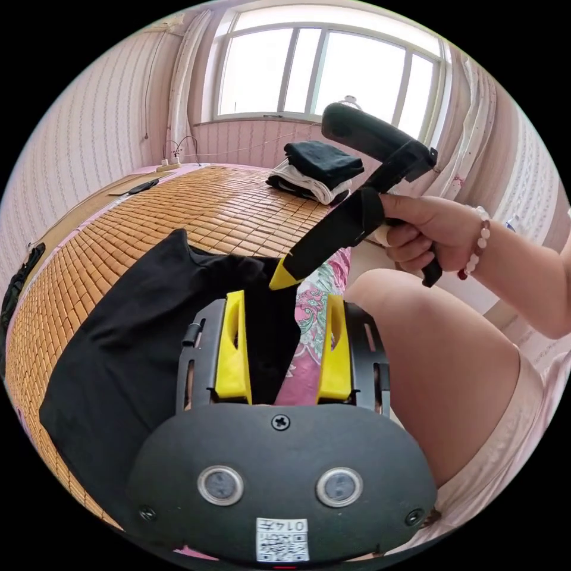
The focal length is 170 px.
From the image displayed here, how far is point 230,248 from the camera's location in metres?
0.310

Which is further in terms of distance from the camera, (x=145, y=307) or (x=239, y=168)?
(x=239, y=168)

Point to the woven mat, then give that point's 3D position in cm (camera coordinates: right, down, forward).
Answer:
[178,220], at (-29.4, -19.1, 37.2)

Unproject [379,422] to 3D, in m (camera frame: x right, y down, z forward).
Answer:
(0.033, 0.047, 0.043)

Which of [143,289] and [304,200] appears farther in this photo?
[304,200]

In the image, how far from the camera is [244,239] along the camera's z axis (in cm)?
33.5

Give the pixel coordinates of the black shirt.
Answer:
(137, 339)

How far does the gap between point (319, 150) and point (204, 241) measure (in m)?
0.556

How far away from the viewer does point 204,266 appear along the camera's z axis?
0.223 meters

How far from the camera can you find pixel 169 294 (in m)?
0.197

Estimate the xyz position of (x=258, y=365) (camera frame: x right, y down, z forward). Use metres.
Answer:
(-0.033, 0.084, 0.176)

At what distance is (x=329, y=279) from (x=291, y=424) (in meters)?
0.282

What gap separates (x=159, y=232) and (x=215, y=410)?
453 mm

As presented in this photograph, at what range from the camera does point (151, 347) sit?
15.6 centimetres

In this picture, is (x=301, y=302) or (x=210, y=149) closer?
(x=301, y=302)

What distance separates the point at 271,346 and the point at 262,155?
67.75 inches

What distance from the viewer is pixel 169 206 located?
16.90 inches

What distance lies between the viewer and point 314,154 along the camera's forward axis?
48.3 cm

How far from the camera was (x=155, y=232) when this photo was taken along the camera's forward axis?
12.89 inches
